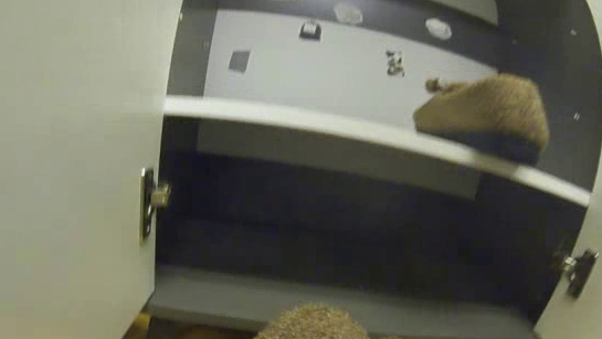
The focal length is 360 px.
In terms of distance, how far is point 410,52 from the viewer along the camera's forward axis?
2.207 ft

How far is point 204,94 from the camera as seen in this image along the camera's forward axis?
65.5 centimetres

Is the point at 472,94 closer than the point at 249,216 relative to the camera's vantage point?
Yes

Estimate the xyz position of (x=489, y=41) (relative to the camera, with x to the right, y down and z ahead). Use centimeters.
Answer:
(42.4, -35.6, 66.8)

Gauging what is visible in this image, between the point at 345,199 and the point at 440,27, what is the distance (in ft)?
1.57

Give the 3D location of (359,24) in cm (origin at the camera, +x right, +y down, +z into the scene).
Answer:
(12.5, -33.7, 65.6)

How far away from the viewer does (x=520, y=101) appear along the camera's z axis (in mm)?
333

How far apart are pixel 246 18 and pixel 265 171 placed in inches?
13.85

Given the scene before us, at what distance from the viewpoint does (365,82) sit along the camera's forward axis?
0.68 metres

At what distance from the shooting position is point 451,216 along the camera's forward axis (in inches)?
29.09

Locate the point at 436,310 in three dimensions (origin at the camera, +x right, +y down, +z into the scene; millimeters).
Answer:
(204, 214, 446)

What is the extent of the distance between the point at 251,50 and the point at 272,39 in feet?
0.16

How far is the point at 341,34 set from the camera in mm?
659

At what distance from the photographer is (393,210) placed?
721 mm

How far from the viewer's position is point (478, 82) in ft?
1.22

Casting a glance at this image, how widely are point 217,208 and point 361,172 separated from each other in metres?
0.30

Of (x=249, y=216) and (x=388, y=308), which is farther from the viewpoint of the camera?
(x=249, y=216)

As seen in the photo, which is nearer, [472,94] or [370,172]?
[472,94]

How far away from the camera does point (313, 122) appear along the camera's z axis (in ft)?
1.11

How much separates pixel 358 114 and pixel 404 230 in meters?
0.29

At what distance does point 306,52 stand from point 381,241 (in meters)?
0.45
